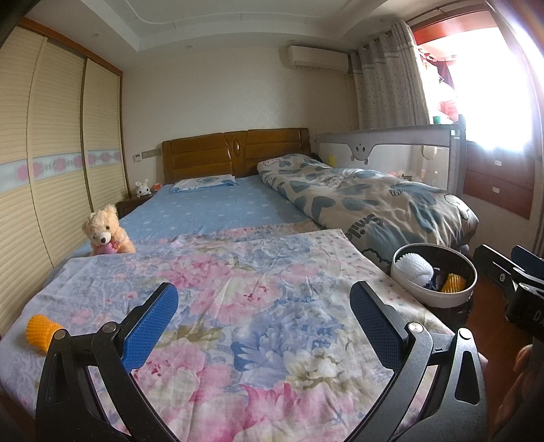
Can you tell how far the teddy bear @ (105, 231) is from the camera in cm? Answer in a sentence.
The range from the camera to the teddy bear @ (105, 231) is 51.9 centimeters.
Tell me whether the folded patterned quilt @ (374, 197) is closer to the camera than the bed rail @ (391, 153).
yep
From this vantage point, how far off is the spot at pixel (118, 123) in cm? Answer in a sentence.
The spot at pixel (118, 123) has a depth from the camera of 197.3 centimeters.
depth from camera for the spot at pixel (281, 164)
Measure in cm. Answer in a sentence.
The distance from the camera to the spot at pixel (281, 164) is 212.1 centimeters.
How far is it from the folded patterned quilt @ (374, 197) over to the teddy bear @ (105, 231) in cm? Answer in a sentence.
Measured in 3D, the distance from the folded patterned quilt @ (374, 197) to the teddy bear @ (105, 231) is 94.9 centimeters.
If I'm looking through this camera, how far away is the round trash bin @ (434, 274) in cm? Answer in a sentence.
The camera is separated from the round trash bin @ (434, 274) by 32.4 centimeters.
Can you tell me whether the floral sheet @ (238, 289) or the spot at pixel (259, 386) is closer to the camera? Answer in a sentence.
For the floral sheet @ (238, 289) versus the spot at pixel (259, 386), closer to the camera is the spot at pixel (259, 386).
